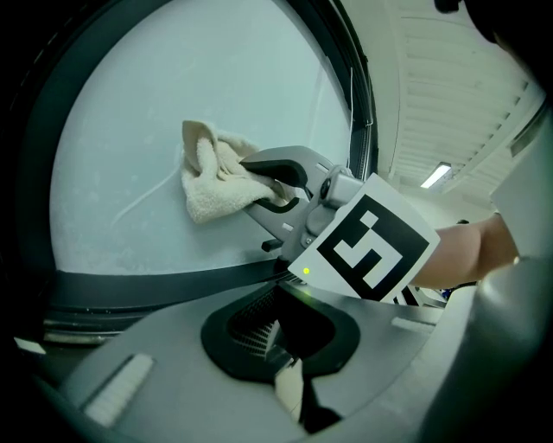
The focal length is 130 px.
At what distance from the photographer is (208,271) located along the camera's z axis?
0.613 ft

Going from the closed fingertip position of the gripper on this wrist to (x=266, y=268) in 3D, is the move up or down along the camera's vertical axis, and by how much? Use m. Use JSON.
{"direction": "down", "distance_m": 0.045}

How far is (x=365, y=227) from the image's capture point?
9.1cm

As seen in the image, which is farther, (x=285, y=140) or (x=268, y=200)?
(x=285, y=140)

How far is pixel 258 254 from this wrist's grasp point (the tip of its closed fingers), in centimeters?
16.3

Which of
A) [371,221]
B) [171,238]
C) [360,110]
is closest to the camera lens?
[371,221]

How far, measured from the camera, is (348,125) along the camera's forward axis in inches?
21.28

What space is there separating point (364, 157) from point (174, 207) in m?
0.786

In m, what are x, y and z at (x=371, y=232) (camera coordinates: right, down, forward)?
(0.074, 0.010, 0.088)

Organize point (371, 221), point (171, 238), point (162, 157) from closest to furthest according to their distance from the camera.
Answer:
point (371, 221)
point (162, 157)
point (171, 238)

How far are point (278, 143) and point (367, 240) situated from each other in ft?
0.753

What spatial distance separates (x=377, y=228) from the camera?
0.086m

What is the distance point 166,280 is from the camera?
0.129m

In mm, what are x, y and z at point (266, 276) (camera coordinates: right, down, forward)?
(-18, 102, 220)

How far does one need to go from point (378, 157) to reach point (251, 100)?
10.320 ft

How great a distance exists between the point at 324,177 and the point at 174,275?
227 millimetres

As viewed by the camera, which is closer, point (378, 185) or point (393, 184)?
point (378, 185)

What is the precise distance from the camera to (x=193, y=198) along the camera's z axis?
10.9 cm

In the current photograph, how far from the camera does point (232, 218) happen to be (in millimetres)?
200

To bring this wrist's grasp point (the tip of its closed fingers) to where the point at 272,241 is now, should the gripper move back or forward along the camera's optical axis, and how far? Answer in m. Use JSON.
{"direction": "forward", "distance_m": 0.114}

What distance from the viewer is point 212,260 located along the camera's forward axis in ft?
0.628

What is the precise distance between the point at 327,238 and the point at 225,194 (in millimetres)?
102

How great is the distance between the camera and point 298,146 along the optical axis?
0.448 ft

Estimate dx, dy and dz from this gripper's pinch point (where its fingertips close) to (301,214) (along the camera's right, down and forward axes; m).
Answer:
(0.018, -0.059, 0.025)

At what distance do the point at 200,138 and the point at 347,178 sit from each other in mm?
147

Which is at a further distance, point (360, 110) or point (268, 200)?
point (360, 110)

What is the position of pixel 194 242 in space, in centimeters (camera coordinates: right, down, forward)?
(-11.5, 3.3, 16.5)
